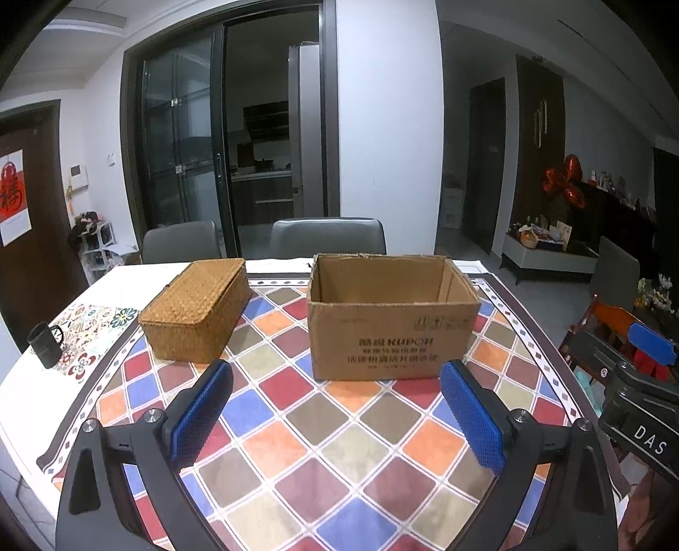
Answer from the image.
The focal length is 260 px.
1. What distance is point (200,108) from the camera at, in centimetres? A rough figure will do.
roughly 121 centimetres
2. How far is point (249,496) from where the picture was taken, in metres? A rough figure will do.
roughly 0.22 metres
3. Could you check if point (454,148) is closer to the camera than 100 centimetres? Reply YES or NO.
NO
